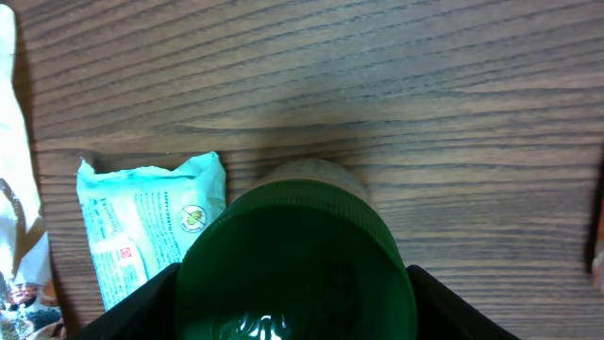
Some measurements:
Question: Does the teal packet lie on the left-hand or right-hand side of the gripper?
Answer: Left

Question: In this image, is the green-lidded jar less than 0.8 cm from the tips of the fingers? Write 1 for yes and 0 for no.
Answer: 0

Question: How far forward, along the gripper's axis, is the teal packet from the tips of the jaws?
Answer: 5.1 cm

